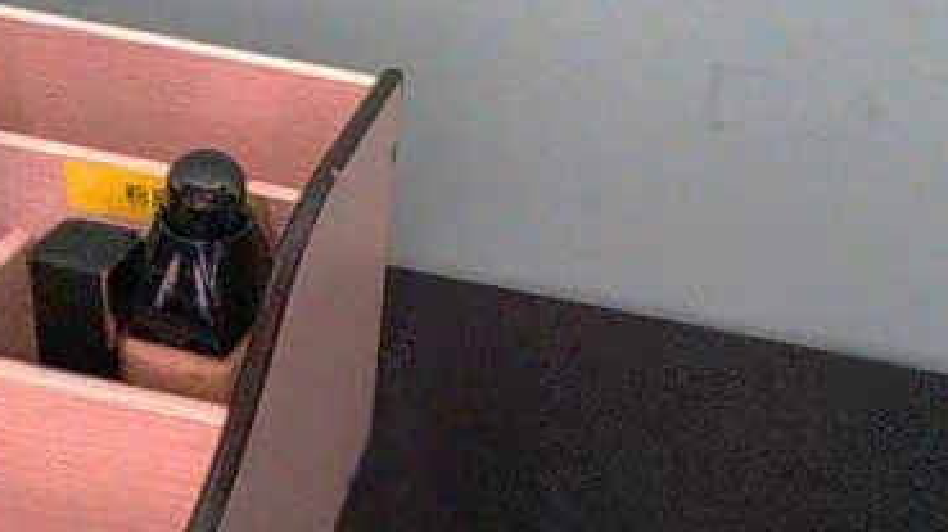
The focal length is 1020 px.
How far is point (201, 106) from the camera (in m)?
0.293
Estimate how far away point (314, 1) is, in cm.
40.1
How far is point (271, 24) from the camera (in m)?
0.410
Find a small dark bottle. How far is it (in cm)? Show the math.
Position in the image: (204, 273)
Opposite edges: (185, 347), (231, 160)
Apparent span = √((231 − 185)² + (347 − 160)²) = 193 px
Real span ≈ 4.2 cm
Distance = focal length × real span ÷ apparent span = 1020 × 4.2 ÷ 193 = 22.2 cm
